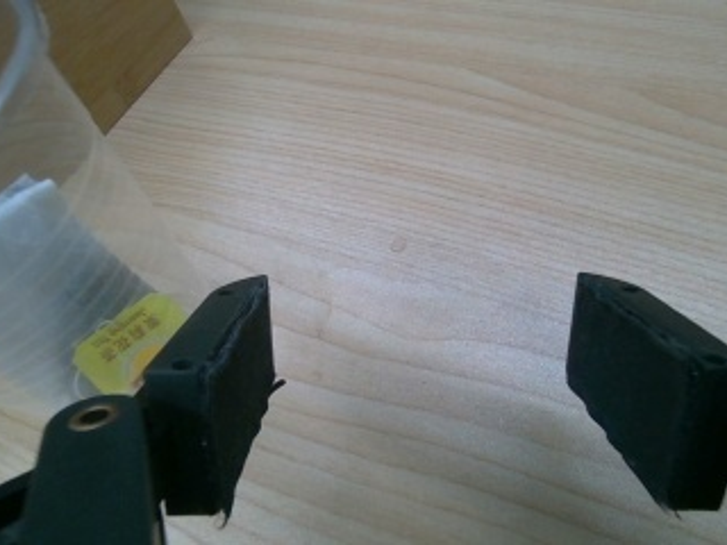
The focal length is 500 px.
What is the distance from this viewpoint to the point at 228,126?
7.96 inches

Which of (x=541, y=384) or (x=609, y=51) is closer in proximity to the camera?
(x=541, y=384)

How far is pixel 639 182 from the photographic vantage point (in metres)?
0.151

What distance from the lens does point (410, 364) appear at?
13.6 centimetres

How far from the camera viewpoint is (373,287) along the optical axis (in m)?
0.150

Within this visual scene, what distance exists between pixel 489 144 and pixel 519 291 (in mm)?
59

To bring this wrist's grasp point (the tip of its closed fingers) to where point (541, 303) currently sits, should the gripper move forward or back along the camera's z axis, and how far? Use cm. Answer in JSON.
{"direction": "forward", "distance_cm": 2.5}

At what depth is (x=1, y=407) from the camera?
0.500ft

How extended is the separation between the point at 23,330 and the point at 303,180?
0.096 meters

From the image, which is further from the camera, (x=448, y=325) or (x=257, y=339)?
(x=448, y=325)

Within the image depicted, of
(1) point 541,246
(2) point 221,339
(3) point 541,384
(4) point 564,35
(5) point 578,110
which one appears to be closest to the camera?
(2) point 221,339

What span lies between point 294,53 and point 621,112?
0.138 m

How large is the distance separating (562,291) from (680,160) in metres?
0.062

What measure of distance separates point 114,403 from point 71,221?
0.253 ft

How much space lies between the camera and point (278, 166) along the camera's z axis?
184mm

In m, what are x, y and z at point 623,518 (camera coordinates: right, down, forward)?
(0.058, 0.055, 0.108)

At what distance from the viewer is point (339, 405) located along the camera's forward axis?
134 mm

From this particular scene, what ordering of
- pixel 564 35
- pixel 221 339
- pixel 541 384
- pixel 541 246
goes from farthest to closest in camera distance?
pixel 564 35
pixel 541 246
pixel 541 384
pixel 221 339

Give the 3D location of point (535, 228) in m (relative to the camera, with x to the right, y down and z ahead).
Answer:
(0.053, -0.014, 0.150)

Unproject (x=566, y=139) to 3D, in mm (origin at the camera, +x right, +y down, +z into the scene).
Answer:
(69, -45, 165)

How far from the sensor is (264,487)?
0.127 meters

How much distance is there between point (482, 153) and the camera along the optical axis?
16.9 centimetres

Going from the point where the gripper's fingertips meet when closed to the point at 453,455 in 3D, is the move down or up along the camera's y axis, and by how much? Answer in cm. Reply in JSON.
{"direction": "down", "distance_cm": 3.9}

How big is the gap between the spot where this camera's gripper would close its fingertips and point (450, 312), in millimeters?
32

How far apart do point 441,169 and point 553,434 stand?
0.092 meters

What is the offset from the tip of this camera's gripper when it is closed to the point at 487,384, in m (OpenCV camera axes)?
(0.020, 0.023, 0.017)

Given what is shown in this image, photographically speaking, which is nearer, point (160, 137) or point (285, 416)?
point (285, 416)
